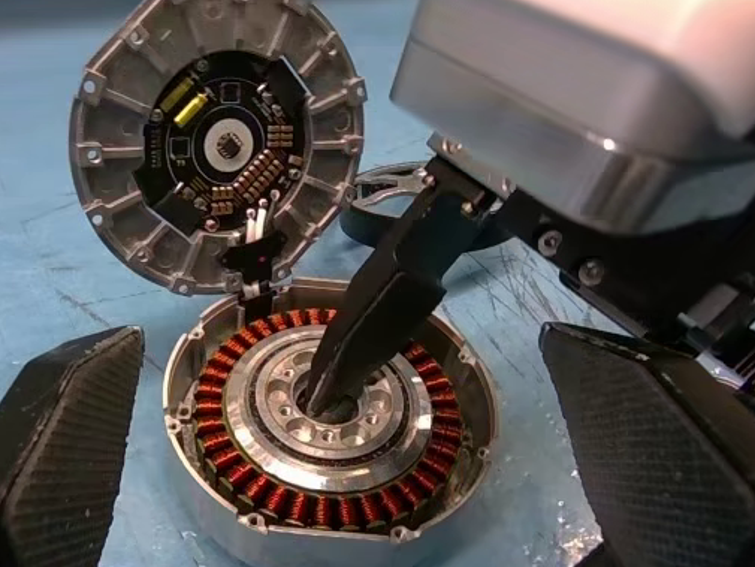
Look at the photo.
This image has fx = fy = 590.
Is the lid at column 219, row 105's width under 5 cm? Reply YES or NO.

NO

